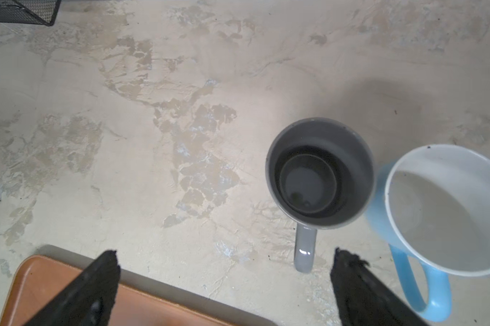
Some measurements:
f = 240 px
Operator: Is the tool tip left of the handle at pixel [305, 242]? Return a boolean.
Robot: true
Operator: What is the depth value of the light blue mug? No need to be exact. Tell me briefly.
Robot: Maybe 25 centimeters.
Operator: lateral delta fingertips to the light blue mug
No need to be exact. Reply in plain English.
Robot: Roughly 21 centimeters to the right for the light blue mug.
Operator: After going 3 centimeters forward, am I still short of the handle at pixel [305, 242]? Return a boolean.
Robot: true
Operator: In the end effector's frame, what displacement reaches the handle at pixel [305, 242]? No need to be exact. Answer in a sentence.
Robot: Measured from the fingertips in the gripper frame, the handle at pixel [305, 242] lies 6 centimeters to the right, 7 centimeters down and 7 centimeters forward.
